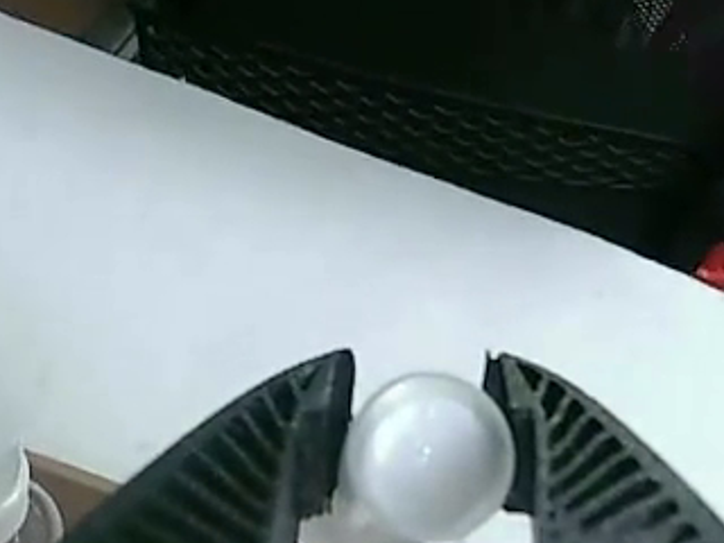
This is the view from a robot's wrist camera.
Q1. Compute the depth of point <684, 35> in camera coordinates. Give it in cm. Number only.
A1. 56.9

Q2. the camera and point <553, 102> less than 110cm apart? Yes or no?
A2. Yes

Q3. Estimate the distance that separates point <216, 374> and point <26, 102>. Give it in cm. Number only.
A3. 16.9

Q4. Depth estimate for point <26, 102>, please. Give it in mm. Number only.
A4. 487

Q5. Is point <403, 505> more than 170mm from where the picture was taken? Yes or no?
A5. No

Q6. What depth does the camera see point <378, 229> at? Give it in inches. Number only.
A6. 18.9

